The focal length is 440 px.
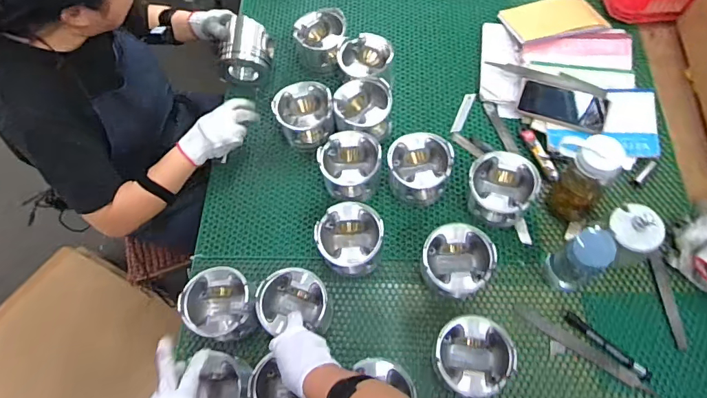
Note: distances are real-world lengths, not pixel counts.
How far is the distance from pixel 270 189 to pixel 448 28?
56.8 centimetres

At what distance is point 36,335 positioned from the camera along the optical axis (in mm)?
1270

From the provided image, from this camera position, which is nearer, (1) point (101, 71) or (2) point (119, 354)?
(1) point (101, 71)

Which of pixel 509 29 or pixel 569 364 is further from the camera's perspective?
pixel 509 29

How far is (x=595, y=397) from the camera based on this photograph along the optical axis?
27.99 inches

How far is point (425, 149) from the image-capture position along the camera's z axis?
0.828 meters

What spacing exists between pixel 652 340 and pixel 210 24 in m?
1.024

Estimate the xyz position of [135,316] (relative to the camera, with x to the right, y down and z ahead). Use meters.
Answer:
(-0.659, 0.355, 1.345)

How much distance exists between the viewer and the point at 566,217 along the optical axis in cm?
81.5

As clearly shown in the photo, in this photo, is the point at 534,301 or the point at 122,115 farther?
the point at 122,115

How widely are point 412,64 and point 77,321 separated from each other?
3.920 feet

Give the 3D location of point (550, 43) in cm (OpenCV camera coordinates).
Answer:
(42.3, -33.3, 95.4)

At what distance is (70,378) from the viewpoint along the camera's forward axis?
126.2 centimetres

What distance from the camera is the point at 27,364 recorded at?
1.246 metres

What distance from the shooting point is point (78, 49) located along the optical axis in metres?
0.793

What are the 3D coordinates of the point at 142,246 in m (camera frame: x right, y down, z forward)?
(-0.539, 0.120, 1.133)

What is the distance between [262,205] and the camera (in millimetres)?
881

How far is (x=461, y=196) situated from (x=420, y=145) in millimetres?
130

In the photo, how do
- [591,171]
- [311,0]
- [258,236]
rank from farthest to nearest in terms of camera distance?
[311,0] → [258,236] → [591,171]

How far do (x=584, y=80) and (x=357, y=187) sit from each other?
1.751 feet

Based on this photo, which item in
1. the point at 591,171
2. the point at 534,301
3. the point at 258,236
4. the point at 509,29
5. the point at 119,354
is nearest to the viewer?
the point at 591,171

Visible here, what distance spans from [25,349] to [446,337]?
121.7 centimetres

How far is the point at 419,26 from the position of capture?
1.062m
